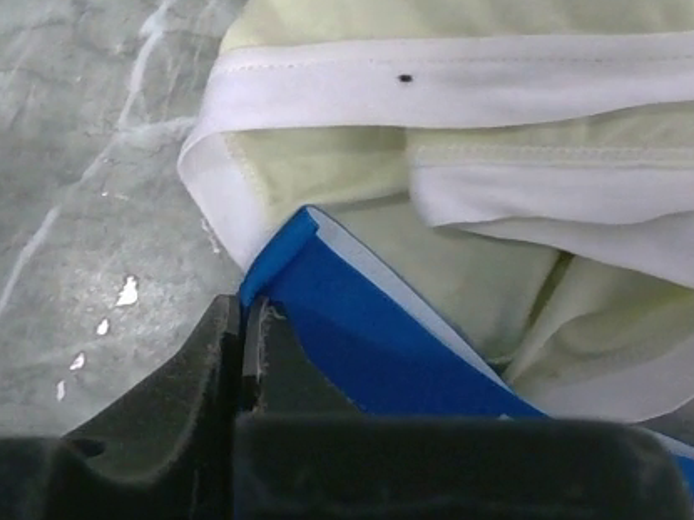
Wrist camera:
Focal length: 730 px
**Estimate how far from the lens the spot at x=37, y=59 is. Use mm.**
Approximately 140mm

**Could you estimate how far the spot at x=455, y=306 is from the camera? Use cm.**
Approximately 15.5cm

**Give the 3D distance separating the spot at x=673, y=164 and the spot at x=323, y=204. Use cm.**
Approximately 6.4cm

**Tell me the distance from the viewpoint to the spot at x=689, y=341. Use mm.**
Approximately 138mm

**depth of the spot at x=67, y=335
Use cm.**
Approximately 16.0cm

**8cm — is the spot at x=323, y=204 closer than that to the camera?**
No

